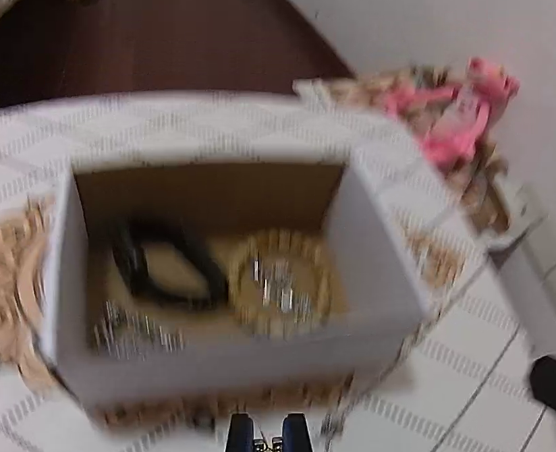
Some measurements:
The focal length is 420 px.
- what is distance of the open white box at <235, 362> to the camera
Tell me briefly.
- Somewhere near 18.1 cm.
- What depth does the camera see the point at <360, 307> at? Answer in a sentence.
- Its depth is about 26.2 cm.
- Which is the more faraway one, the point at <295, 405> or the point at <181, 14>? Answer in a sentence.
- The point at <181, 14> is further.
- Q: distance between the point at <295, 405> and the open white box at <235, 362>? Answer in a sentence.
- That's roughly 6.5 cm.
- Guess how far the point at <40, 29> is from the lens. Tell me briefly.
- Around 153.7 cm.
- Estimate the depth separation of the point at <459, 14> relative to the point at <374, 245>. Tell me briefly.
- Looks like 62.8 cm.
- Is the point at <438, 119> less than 60 cm from the camera? Yes or no?
- No
- How far would I have to move to get from the point at <459, 14> to the point at <40, 29> in a straight line? Answer in a sentence.
- They're about 168.8 cm apart.
